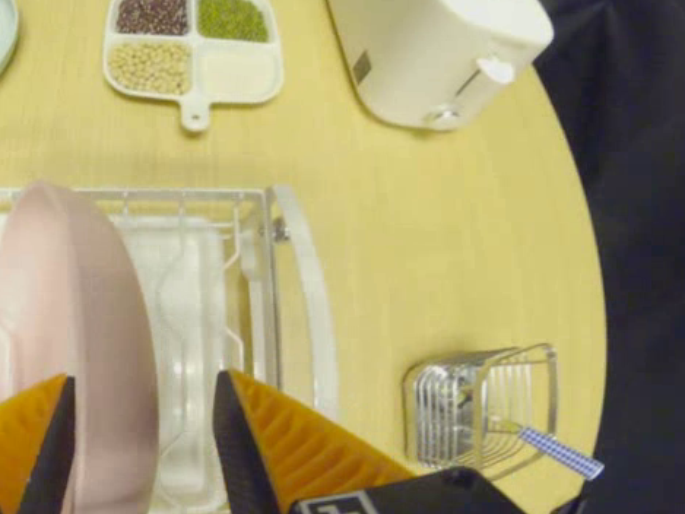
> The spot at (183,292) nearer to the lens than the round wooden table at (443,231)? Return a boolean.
True
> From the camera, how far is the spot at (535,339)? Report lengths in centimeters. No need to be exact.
Around 46 centimeters.
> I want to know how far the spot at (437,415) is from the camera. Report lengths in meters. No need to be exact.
Around 0.34 meters.
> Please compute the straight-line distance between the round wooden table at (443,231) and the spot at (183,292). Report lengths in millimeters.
Around 246 millimeters.
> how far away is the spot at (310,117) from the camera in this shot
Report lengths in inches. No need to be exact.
Around 16 inches.
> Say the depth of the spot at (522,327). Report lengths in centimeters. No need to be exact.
Around 45 centimeters.
